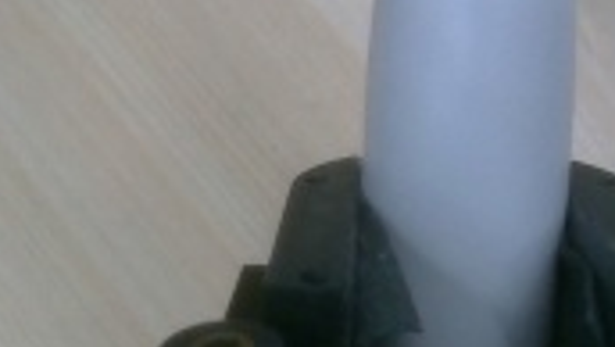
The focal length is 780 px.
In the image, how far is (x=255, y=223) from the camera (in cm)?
19.4

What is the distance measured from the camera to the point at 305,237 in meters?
0.083

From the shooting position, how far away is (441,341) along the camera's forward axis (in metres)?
0.089

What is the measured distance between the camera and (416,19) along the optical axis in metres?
0.083

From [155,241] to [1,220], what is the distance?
0.040m

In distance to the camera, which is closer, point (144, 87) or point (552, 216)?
point (552, 216)

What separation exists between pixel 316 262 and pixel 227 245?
0.119 meters

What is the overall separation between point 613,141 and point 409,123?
118 millimetres

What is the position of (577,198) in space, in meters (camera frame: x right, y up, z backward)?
(0.032, -0.003, -0.090)

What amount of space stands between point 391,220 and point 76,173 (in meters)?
0.132

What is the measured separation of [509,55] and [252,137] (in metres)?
0.121

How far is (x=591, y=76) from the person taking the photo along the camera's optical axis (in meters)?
0.188

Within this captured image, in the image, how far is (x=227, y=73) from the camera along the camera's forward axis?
20.1 centimetres

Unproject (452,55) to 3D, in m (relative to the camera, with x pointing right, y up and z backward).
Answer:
(0.016, 0.013, -0.082)

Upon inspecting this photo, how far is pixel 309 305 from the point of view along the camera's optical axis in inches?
2.85

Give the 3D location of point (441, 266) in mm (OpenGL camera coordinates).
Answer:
(15, -10, -87)

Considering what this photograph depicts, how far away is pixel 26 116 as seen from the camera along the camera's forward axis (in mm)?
207

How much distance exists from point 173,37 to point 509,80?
5.39 inches

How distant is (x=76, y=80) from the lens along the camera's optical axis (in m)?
0.206
